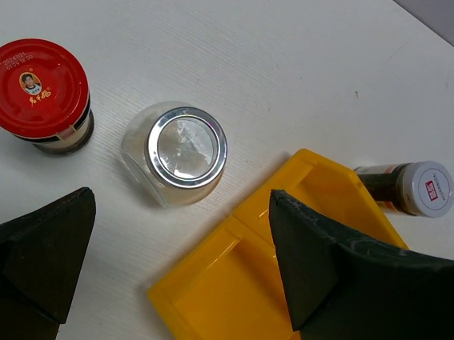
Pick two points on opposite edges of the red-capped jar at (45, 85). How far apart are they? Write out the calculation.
Physical span ≈ 6.5 cm
Opposite edges: (17, 137), (65, 49)
Span in the image = √((65 − 17)² + (137 − 49)²) = 100 px
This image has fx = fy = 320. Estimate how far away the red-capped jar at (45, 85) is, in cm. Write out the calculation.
Distance from the camera = focal length × physical span / span in the image = 320 × 6.5 / 100 = 20.8 cm
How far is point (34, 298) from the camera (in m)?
0.09
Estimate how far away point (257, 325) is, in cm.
36.4
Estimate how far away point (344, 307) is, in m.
0.07
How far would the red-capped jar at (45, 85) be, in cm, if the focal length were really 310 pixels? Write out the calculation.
Distance from the camera = focal length × physical span / span in the image = 310 × 6.5 / 100 = 20.1 cm
